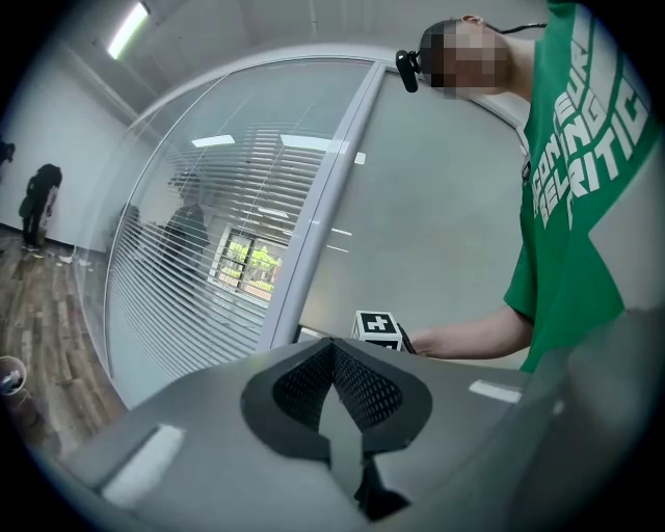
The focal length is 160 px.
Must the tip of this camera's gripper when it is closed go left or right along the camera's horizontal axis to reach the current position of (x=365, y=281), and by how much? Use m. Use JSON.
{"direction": "right", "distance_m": 0.062}

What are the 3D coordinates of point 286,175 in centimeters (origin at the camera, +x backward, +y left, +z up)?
(-37.1, 12.2, 22.7)

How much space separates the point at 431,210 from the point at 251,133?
2.017 ft

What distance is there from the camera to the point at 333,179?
349mm

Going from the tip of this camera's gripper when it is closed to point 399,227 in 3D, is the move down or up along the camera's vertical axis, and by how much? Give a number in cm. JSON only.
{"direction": "up", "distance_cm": 13.6}

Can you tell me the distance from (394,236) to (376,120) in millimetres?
422

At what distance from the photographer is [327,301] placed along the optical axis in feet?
1.100

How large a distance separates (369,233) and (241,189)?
36.1 centimetres

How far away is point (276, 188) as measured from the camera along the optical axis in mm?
366

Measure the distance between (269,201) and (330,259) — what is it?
0.212 meters

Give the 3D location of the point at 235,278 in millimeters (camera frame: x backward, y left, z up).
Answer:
(-336, 232, -41)

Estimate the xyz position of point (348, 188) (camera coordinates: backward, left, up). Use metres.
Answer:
(-0.373, -0.039, 0.185)

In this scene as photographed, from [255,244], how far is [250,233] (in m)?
0.033

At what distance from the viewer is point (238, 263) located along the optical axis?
34.2cm

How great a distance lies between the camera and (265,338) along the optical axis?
304 millimetres

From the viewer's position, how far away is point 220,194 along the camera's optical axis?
37.7 centimetres

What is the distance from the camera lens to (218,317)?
0.324 meters

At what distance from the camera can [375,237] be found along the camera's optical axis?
351 millimetres

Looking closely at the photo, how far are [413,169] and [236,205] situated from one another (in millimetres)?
493

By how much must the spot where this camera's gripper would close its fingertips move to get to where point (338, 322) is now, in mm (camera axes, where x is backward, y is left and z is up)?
(-217, -3, -79)

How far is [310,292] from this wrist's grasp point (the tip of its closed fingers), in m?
0.239

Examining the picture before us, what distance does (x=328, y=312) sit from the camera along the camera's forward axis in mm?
332
